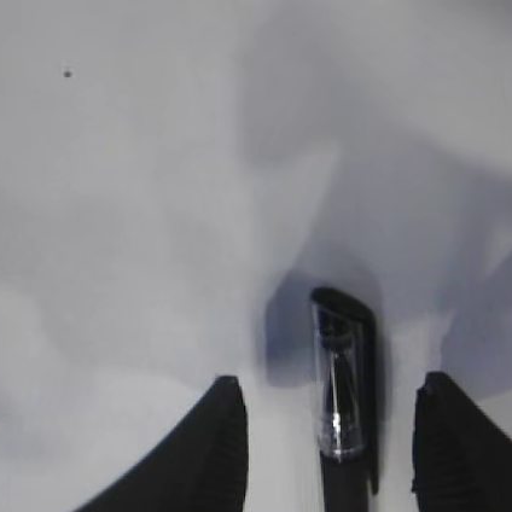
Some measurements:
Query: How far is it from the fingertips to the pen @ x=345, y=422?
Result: Approximately 0.9 cm.
